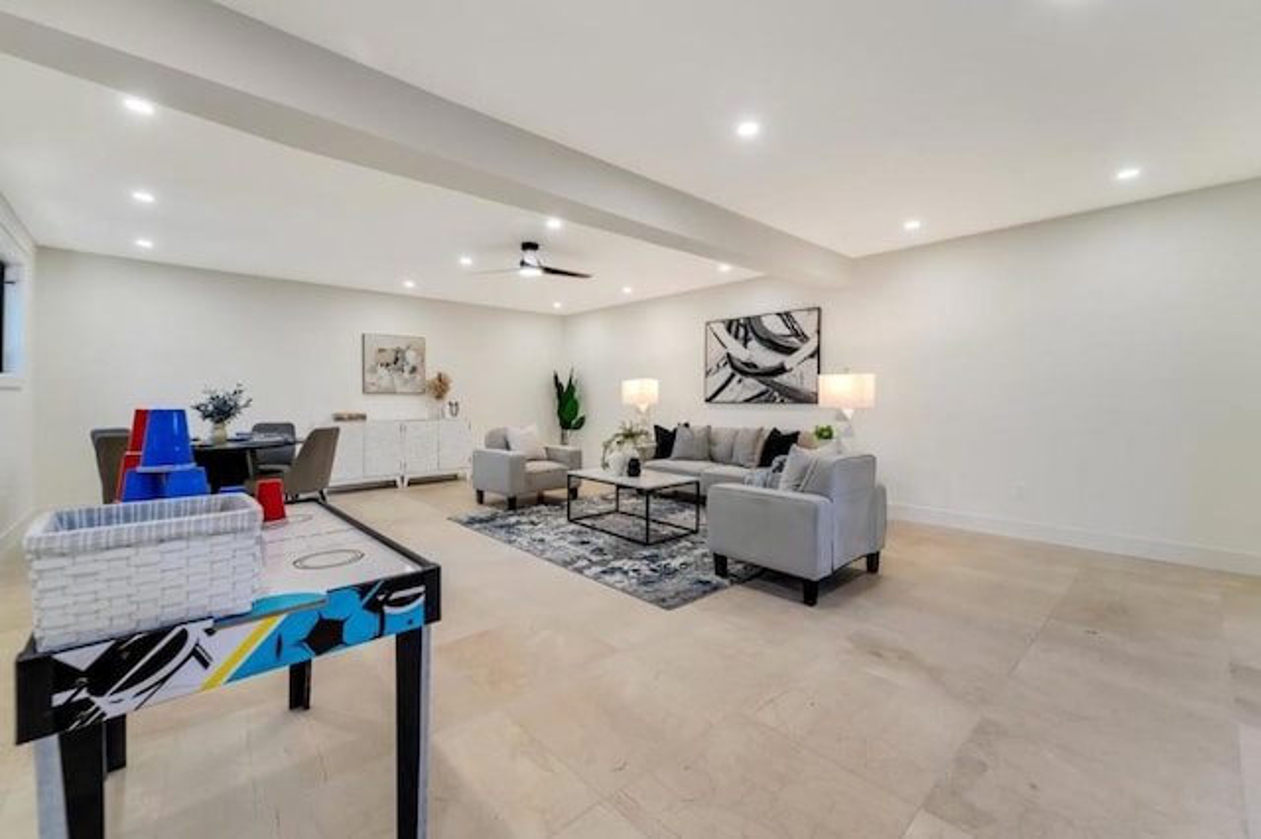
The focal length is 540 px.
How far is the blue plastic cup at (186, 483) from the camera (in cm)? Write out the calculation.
Opposite edges: (163, 486), (209, 486)
Physical size ≈ 11.3 cm
Size in the image = 209 − 163 = 46 px
Distance = focal length × physical size ÷ size in the image = 540 × 11.3 ÷ 46 = 132.7 cm
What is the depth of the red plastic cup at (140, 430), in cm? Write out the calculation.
Opposite edges: (142, 408), (134, 451)
Physical size ≈ 12.1 cm
Size in the image = √((142 − 134)² + (451 − 408)²) = 44 px
Distance = focal length × physical size ÷ size in the image = 540 × 12.1 ÷ 44 = 148.5 cm
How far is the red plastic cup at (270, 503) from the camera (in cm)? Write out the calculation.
Opposite edges: (267, 477), (272, 522)
Physical size ≈ 14.7 cm
Size in the image = √((272 − 267)² + (522 − 477)²) = 45 px
Distance = focal length × physical size ÷ size in the image = 540 × 14.7 ÷ 45 = 176.4 cm
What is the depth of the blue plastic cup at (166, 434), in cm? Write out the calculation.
Opposite edges: (166, 408), (166, 466)
Physical size ≈ 14.4 cm
Size in the image = 466 − 408 = 58 px
Distance = focal length × physical size ÷ size in the image = 540 × 14.4 ÷ 58 = 134.1 cm
